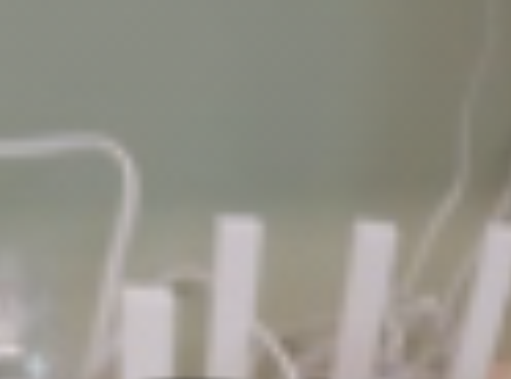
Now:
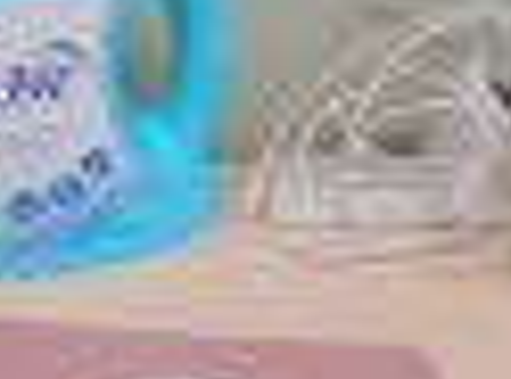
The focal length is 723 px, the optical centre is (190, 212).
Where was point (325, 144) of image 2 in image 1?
out of view
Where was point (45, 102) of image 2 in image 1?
out of view
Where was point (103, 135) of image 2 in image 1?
out of view
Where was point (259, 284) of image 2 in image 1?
out of view
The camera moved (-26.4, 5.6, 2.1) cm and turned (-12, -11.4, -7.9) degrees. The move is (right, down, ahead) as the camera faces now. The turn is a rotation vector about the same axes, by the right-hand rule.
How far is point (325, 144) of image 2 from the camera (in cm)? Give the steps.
Match in image 1: out of view, so can't triangulate
Depth ≈ 47.3 cm
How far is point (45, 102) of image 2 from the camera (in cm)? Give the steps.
Match in image 1: out of view, so can't triangulate
Depth ≈ 33.4 cm
